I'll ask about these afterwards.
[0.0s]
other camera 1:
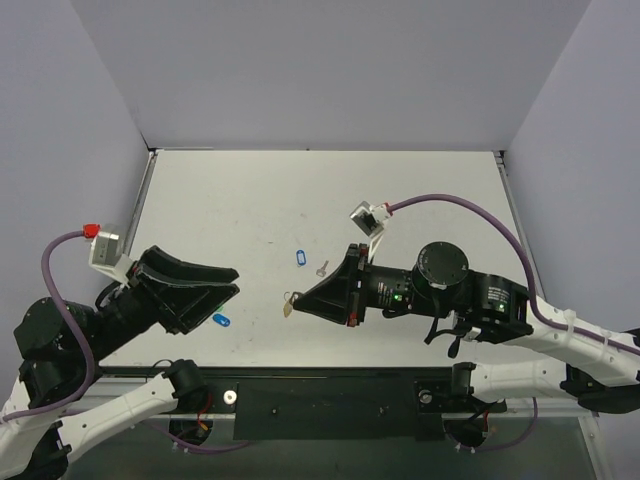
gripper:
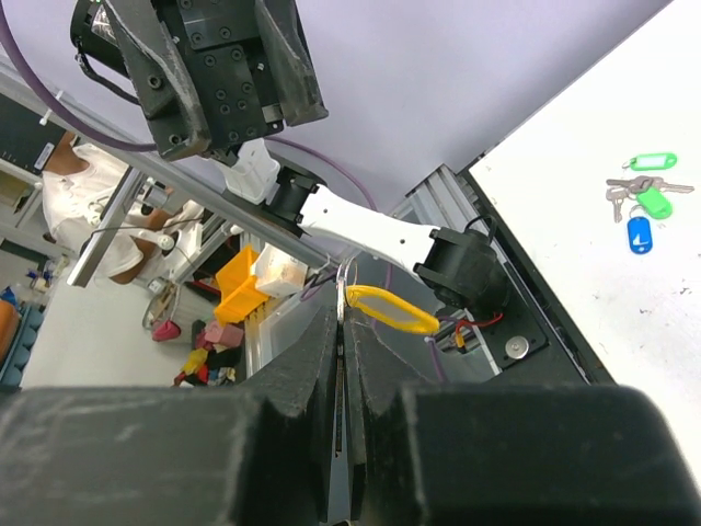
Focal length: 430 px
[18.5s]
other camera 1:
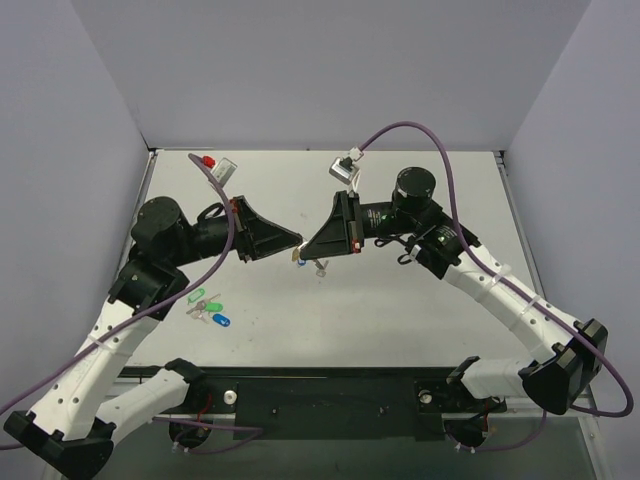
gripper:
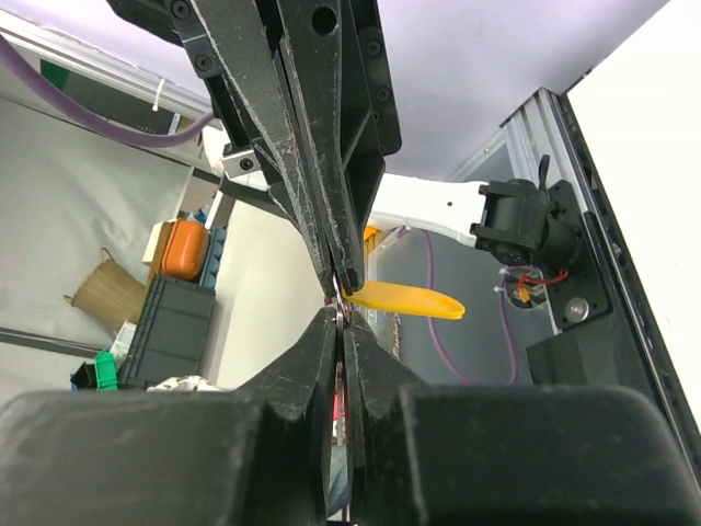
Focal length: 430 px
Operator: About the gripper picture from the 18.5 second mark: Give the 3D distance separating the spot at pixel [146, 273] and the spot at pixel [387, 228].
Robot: 2112 mm
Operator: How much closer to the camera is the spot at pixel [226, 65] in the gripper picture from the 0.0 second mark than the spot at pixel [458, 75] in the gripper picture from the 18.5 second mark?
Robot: 434 mm
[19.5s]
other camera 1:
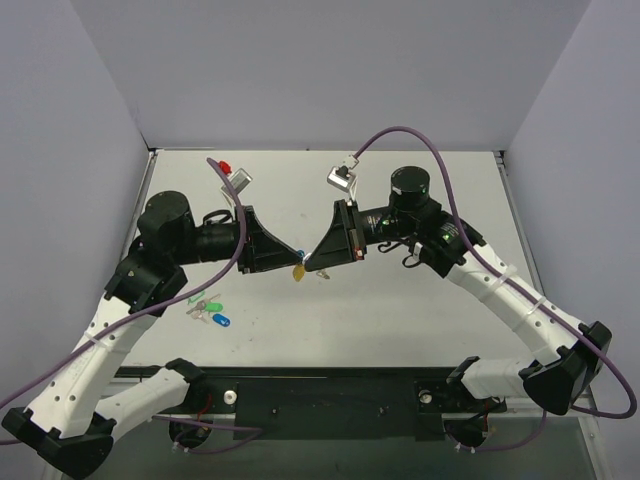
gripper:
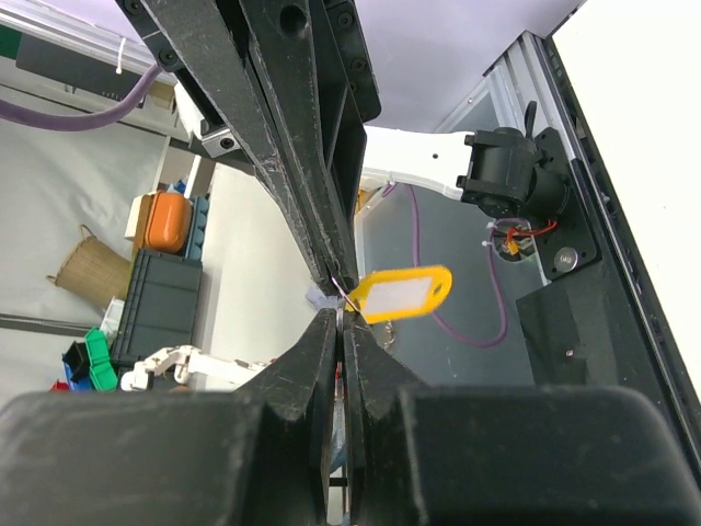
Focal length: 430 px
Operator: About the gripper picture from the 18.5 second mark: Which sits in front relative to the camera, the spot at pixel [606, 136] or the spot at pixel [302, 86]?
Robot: the spot at pixel [302, 86]
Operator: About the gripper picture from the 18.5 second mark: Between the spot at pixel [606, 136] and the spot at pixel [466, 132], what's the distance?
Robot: 258 mm
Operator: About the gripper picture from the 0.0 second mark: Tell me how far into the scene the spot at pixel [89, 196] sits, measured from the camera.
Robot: 1199 mm
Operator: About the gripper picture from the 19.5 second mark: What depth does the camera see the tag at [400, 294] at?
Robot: 147 mm
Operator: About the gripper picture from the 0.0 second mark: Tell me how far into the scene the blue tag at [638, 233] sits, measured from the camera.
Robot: 502 mm
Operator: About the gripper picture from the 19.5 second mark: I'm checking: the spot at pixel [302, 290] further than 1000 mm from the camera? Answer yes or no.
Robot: yes
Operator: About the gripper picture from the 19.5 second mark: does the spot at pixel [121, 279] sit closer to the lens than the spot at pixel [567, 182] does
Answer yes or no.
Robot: no
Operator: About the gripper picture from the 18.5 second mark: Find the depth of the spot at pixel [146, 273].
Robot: 2647 mm
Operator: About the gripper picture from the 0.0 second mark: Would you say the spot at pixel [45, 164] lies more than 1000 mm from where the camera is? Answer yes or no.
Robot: no
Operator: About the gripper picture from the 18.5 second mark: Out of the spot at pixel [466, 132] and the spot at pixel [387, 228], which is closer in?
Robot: the spot at pixel [466, 132]
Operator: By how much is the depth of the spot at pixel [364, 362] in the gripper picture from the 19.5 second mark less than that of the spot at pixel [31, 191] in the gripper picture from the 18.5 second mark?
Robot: 2467 mm
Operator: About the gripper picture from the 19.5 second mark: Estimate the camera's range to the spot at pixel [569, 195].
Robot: 510 mm
